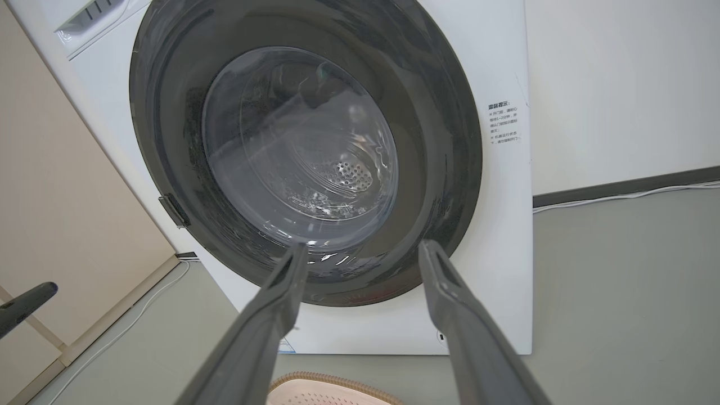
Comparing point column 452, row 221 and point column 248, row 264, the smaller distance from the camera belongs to point column 452, row 221.
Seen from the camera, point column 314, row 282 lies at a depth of 17.7 inches.
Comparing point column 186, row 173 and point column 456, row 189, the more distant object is point column 186, row 173.
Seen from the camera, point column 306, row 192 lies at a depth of 17.5 inches.
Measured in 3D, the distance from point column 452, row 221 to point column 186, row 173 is 15.7 inches.
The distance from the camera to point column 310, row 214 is 17.9 inches.
